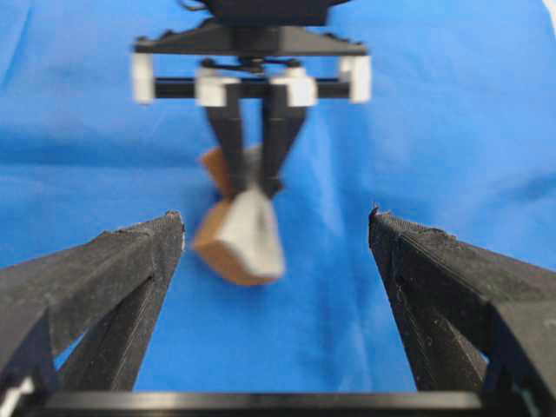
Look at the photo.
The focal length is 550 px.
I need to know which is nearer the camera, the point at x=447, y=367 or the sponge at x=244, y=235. point at x=447, y=367
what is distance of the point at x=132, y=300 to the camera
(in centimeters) 13.9
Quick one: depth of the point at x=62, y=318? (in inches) 3.6
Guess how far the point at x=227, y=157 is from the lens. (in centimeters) 33.2
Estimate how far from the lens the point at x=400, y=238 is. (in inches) 5.4
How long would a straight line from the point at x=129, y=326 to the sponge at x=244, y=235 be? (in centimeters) 19.0
